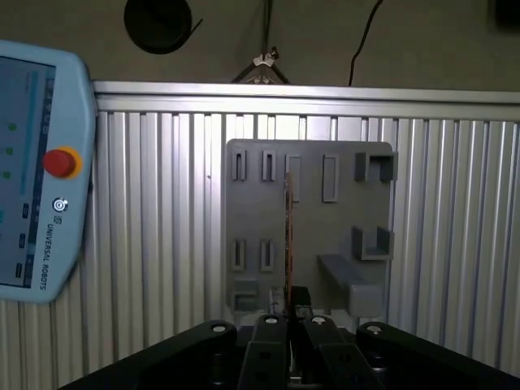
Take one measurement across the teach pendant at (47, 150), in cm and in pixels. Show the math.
Physical size ≈ 29.0 cm
Opposite edges: (47, 48), (47, 301)
Size in pixels = 301 − 48 = 253 px
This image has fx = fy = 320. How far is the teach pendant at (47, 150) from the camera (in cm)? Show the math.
Depth = focal length × physical size / size in pixels = 320 × 29.0 / 253 = 36.7 cm
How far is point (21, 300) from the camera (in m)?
0.375
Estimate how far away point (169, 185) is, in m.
0.401
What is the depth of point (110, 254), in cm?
40.5
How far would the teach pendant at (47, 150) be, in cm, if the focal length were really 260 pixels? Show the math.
Depth = focal length × physical size / size in pixels = 260 × 29.0 / 253 = 29.8 cm
